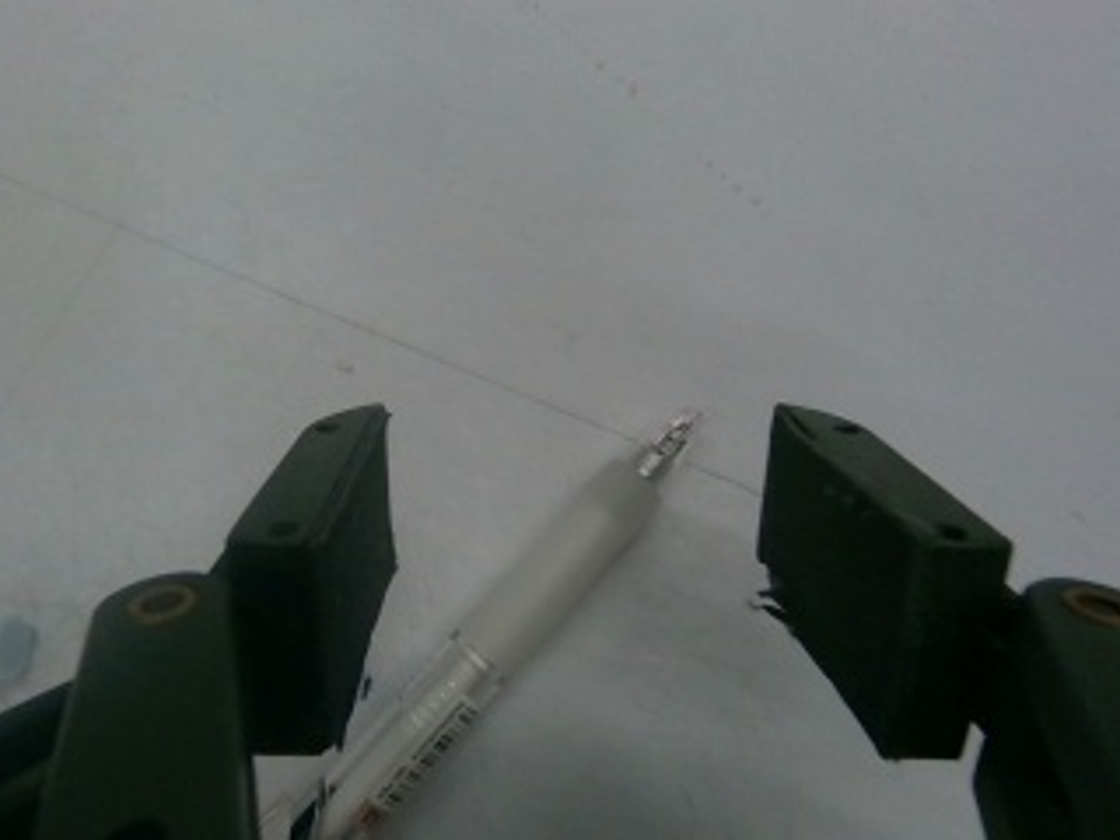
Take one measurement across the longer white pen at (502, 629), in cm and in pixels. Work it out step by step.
Real size ≈ 1.2 cm
Edge pixels: (476, 606), (531, 655)
Size in pixels = sqrt((531 - 476)^2 + (655 - 606)^2) = 74 px
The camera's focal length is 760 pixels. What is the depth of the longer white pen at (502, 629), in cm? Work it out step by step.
Depth = focal length * real size / size in pixels = 760 * 1.2 / 74 = 12.3 cm
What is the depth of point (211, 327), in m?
0.15
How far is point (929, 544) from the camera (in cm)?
6.8
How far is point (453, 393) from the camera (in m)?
0.14
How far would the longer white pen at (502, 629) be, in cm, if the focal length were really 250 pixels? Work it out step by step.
Depth = focal length * real size / size in pixels = 250 * 1.2 / 74 = 4.1 cm
